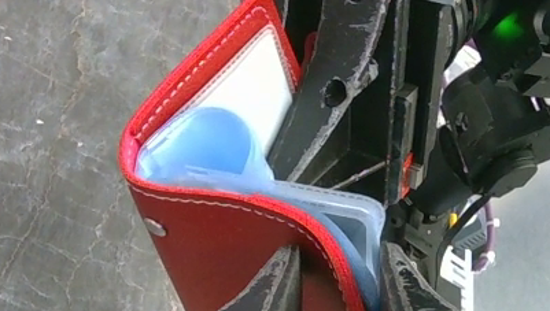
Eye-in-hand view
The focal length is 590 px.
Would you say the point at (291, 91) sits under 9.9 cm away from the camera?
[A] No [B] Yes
A
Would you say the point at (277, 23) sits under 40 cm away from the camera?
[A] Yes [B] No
A
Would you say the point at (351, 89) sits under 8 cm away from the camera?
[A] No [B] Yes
A
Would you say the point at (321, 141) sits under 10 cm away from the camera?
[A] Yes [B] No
B
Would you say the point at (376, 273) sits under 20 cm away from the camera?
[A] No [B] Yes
B
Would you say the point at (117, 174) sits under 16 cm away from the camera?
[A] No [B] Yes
A
